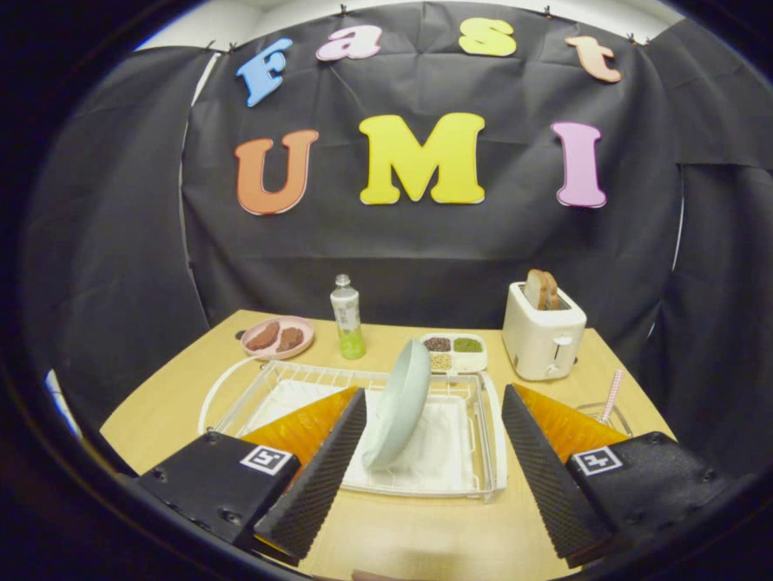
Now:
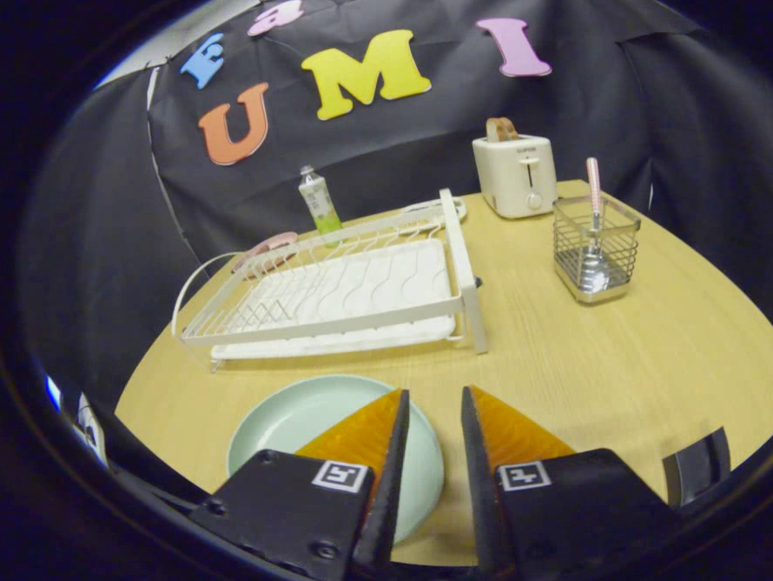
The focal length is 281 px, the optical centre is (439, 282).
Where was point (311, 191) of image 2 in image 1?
[343, 306]
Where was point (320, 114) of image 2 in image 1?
[364, 196]
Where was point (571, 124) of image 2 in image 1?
[600, 262]
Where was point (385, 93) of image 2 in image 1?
[435, 193]
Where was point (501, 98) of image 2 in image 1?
[547, 228]
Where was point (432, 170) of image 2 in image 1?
[459, 287]
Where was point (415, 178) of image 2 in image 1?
[440, 293]
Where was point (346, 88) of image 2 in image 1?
[397, 173]
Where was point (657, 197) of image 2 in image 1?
[654, 336]
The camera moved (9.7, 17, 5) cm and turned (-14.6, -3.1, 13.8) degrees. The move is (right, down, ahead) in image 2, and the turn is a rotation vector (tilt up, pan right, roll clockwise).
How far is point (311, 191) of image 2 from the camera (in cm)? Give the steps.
Match in image 1: (343, 306)
Lens distortion: too large to triangulate
Depth ≈ 52.0 cm
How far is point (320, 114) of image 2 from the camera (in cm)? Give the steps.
Match in image 1: (364, 196)
Lens distortion: too large to triangulate
Depth ≈ 62.3 cm
